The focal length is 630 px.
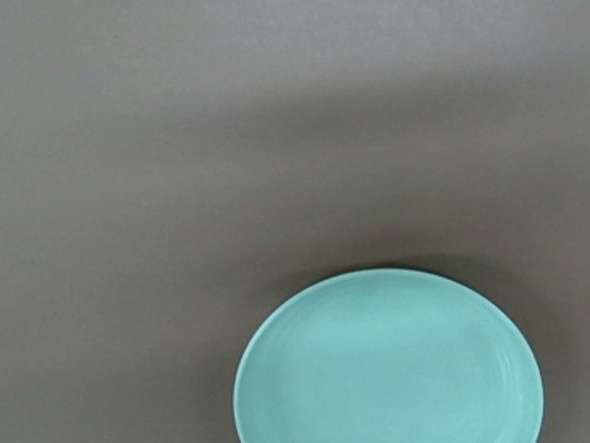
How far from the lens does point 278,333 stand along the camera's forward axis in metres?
0.40

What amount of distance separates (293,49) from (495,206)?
5.94 inches

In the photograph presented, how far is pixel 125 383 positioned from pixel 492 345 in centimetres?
24.7

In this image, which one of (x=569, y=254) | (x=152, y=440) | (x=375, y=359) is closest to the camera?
(x=569, y=254)

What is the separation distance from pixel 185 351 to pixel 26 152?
0.16 meters

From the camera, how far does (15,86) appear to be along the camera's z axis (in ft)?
1.27

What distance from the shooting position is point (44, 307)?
42.8 cm

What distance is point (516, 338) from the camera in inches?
14.43

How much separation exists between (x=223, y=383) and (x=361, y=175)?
0.17 metres

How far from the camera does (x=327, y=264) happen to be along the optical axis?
39.5 cm

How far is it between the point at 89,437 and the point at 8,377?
0.07 meters

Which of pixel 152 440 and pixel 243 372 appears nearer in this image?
pixel 243 372

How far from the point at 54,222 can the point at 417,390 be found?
0.26m

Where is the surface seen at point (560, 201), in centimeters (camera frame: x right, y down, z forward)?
(16.1, -1.2, 36.4)

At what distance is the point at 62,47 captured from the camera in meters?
0.38

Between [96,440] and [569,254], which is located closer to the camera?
[569,254]

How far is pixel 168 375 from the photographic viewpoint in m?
0.43

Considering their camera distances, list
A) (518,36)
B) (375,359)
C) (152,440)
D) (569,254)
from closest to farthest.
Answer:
(518,36) < (569,254) < (375,359) < (152,440)

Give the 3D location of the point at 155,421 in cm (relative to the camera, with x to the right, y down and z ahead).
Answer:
(-9.5, 13.9, 44.4)

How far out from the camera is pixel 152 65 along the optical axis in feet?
1.22

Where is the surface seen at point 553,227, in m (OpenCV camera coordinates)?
(0.159, 0.003, 0.369)

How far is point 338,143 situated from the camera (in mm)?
372

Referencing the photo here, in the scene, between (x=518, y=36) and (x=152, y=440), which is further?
(x=152, y=440)
